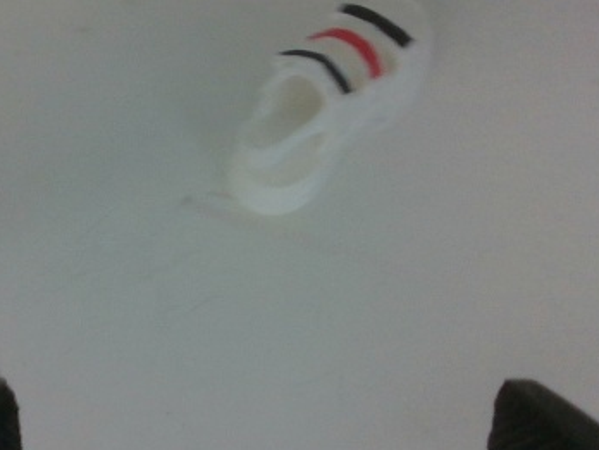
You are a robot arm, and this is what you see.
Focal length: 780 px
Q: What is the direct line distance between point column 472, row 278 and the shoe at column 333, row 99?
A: Around 103 mm.
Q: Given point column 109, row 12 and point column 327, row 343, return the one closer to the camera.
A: Point column 327, row 343, by the look of it.
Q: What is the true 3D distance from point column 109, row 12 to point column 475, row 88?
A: About 210 mm, straight-line.
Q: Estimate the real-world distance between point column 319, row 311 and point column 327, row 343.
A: Around 16 mm.
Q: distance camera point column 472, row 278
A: Depth: 366 mm.
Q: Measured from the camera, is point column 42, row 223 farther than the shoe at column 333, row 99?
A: Yes
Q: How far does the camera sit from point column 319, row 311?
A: 371 mm or so.
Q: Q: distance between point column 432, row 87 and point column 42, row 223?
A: Around 216 mm.
